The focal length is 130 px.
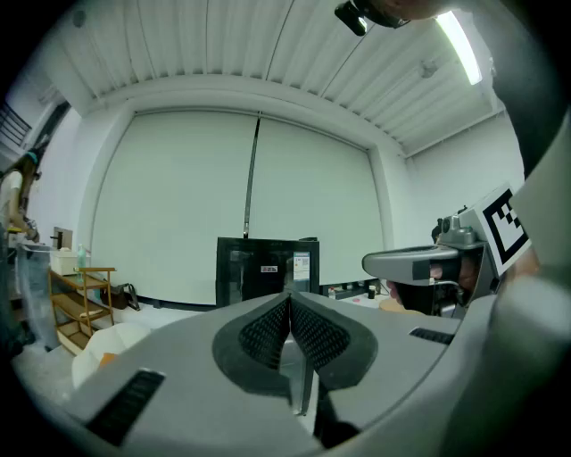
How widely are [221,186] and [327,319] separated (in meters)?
1.306

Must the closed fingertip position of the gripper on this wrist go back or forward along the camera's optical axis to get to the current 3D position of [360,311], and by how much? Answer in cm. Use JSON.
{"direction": "back", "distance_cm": 4.8}

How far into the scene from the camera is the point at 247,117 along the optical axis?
1.308 m

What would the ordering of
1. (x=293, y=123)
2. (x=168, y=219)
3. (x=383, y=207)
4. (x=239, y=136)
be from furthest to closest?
(x=383, y=207) → (x=293, y=123) → (x=239, y=136) → (x=168, y=219)

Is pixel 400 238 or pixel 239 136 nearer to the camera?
pixel 239 136

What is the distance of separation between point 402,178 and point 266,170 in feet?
7.421

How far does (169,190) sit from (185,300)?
97.4 cm

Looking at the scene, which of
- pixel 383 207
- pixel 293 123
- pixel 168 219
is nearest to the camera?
pixel 168 219

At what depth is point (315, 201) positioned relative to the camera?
141.6 cm

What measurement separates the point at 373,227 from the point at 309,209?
966 mm

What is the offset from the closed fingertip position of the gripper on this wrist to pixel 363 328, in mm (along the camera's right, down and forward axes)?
(28, -7, -61)

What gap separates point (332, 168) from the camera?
1560mm

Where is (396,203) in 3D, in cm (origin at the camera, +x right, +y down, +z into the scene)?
(157.5, -34.4, 160.5)

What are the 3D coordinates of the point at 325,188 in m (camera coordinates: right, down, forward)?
(0.440, -0.449, 1.476)

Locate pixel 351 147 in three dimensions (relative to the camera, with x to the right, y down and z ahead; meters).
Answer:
(0.993, -1.224, 1.758)

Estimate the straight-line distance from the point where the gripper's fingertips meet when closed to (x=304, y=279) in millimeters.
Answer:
411

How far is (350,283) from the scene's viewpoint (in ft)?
4.713

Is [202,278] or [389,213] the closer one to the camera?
[202,278]

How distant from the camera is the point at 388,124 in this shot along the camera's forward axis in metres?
1.528

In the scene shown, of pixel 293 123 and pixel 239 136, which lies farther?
pixel 293 123

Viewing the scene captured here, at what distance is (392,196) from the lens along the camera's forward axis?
62.72 inches

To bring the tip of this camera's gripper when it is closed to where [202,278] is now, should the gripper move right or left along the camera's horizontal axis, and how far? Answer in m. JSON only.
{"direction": "left", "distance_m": 0.708}

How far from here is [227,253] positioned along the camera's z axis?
42.3 cm

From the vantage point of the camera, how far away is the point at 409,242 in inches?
62.83

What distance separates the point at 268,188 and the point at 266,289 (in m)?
1.047

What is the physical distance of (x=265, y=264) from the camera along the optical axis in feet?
1.496

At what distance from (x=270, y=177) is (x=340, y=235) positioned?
0.976 meters
